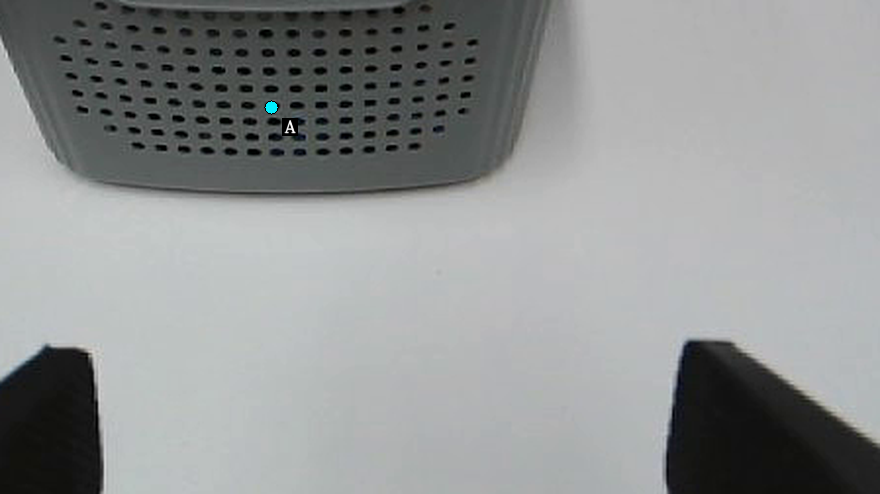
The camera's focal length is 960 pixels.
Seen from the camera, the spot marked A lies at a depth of 409 mm.
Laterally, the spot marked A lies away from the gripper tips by 43 mm to the left.
